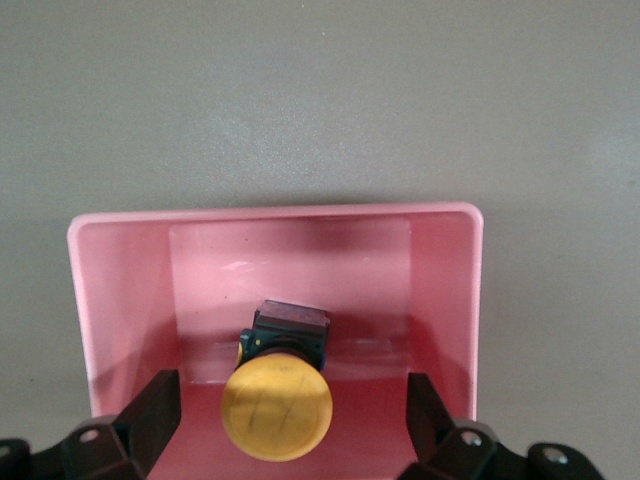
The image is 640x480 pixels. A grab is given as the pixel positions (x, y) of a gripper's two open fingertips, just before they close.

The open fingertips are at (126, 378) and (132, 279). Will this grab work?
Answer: No

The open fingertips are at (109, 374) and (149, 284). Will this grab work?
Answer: No

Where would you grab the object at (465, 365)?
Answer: [[286, 176], [287, 237]]

